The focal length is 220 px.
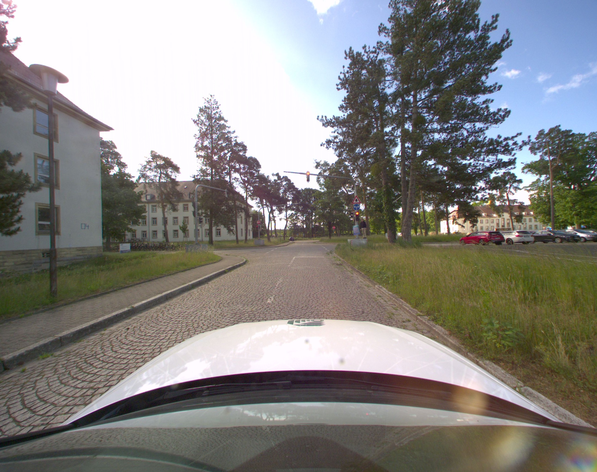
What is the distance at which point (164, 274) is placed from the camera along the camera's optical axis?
889cm

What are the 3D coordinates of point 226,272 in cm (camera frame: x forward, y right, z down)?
(1073, -363, 177)

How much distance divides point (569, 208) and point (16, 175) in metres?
97.1

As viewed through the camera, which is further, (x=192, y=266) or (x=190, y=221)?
(x=190, y=221)

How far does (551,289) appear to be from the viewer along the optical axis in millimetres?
3984

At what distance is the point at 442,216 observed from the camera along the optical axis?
78.5 meters

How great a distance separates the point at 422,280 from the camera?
17.5 feet

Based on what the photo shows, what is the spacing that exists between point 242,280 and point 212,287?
1.09 metres

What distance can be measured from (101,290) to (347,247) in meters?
13.1

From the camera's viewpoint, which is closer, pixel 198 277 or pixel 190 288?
pixel 190 288

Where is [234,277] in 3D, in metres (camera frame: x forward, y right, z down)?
(8.93, -2.74, 1.70)

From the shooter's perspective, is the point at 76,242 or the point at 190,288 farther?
the point at 76,242

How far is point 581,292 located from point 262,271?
357 inches

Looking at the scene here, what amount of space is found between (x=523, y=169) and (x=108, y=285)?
95732 mm

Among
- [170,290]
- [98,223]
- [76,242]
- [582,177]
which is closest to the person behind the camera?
[170,290]

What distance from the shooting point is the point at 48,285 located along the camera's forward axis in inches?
219

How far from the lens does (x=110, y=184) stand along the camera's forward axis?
30.7 meters

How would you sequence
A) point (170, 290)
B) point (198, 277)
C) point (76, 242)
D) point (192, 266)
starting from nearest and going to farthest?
1. point (170, 290)
2. point (198, 277)
3. point (192, 266)
4. point (76, 242)

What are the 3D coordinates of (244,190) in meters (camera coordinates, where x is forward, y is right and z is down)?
(37.77, -9.77, -7.41)

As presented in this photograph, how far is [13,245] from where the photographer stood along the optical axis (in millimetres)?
14346

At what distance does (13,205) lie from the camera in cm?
997

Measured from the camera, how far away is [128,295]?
6.08 meters

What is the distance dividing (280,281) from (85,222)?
70.0 ft
